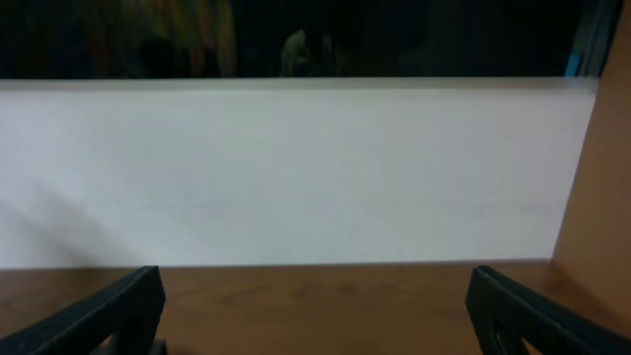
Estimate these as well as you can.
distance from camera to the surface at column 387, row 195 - 0.64 m.
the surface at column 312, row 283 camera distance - 0.63 m.
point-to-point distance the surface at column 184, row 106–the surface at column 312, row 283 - 0.41 m.
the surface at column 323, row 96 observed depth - 0.57 m.
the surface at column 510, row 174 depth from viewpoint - 0.63 m.
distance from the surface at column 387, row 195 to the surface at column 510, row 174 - 0.25 m.
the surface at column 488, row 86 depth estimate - 0.58 m.
